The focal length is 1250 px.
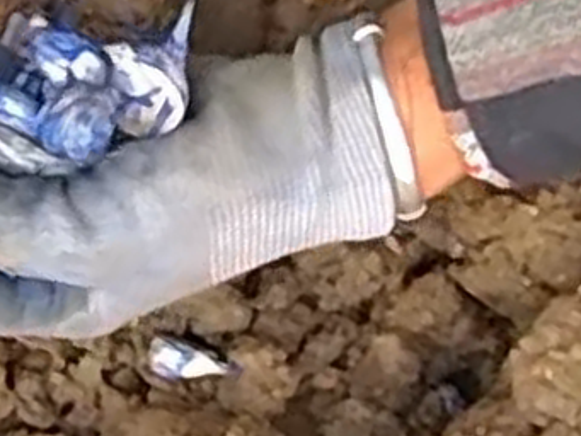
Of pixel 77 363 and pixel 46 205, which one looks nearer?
pixel 46 205

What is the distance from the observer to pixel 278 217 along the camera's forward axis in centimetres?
32.5

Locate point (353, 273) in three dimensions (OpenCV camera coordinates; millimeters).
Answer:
(21, 19, 419)

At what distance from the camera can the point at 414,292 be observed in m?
0.41

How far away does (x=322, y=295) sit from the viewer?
1.380 feet

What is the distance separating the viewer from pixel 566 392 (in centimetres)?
34.5

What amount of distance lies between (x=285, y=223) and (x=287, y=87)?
3.7 centimetres

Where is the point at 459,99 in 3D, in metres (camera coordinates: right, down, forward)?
(0.042, -0.030, 0.316)

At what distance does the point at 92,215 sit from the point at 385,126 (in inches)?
3.17

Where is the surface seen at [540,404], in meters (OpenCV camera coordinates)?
(0.068, 0.051, 0.346)

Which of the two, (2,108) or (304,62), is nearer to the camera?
(2,108)

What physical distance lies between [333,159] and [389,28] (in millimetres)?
41

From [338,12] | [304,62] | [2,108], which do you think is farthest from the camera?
[338,12]

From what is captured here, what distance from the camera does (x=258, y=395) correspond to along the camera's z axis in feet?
1.29

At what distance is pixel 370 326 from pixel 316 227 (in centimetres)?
9.6

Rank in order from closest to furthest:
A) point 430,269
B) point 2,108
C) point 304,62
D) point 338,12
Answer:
point 2,108 < point 304,62 < point 338,12 < point 430,269

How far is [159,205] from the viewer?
1.021ft

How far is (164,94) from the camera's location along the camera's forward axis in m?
0.32

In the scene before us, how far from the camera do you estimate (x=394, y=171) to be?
33.2 cm

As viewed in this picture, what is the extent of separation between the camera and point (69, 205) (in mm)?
310

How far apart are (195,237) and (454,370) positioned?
0.13m

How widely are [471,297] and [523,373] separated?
61mm

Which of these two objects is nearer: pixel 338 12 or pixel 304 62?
pixel 304 62
